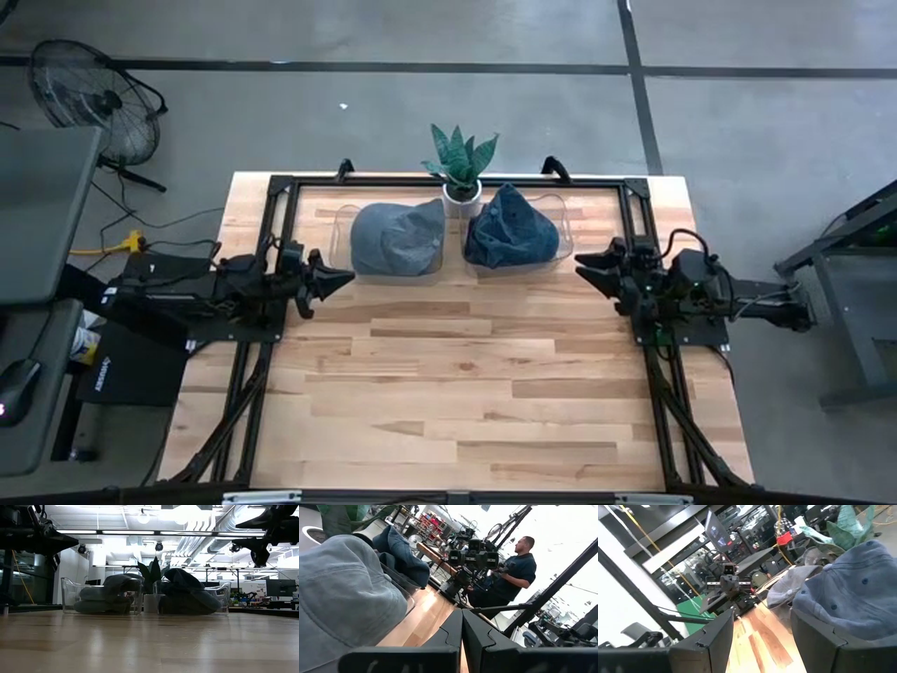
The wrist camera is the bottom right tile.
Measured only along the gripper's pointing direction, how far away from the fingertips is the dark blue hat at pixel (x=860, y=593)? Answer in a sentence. It's 127 mm.
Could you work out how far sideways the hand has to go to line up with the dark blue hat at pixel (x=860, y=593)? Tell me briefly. From here, 165 mm right.
